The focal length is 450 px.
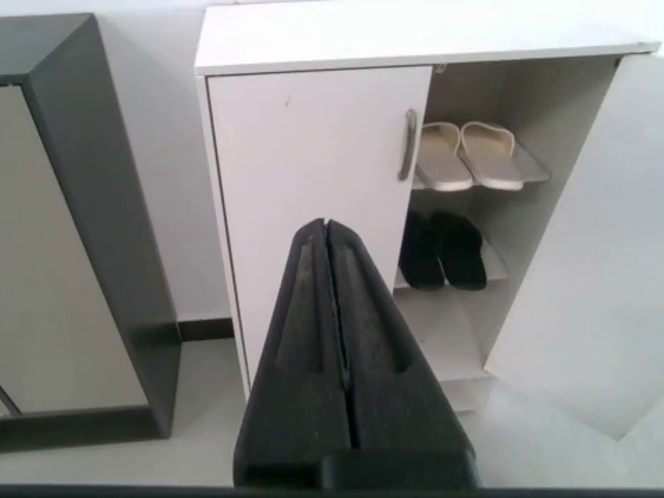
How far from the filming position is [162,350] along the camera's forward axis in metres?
0.925

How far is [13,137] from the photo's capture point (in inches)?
18.76

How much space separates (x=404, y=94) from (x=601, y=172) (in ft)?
1.049

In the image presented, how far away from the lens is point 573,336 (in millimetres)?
784

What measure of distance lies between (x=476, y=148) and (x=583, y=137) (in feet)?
0.508

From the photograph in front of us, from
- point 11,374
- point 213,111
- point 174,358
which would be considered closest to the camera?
point 213,111

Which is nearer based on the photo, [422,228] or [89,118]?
[89,118]

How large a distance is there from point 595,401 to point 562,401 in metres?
0.054

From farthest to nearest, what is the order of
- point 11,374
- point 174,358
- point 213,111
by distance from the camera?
point 174,358
point 11,374
point 213,111

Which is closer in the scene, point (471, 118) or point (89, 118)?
point (89, 118)

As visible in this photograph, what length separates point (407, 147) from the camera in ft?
1.899

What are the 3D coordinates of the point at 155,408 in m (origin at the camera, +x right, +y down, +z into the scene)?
(-0.342, 0.310, 0.844)

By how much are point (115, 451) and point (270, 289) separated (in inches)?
21.40

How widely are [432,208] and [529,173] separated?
25.8cm

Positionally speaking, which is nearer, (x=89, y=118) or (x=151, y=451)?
(x=89, y=118)

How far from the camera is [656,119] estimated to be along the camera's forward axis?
598 millimetres

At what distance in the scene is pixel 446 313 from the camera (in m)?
1.042

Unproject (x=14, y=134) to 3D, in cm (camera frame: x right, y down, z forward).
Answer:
(-35.5, -12.8, 47.5)

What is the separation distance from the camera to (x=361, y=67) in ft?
1.676

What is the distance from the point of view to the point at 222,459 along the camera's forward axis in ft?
2.957

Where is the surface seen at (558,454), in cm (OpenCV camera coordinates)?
(47.0, 43.1, 98.7)

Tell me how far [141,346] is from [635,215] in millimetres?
793

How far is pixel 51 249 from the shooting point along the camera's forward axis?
0.576 metres
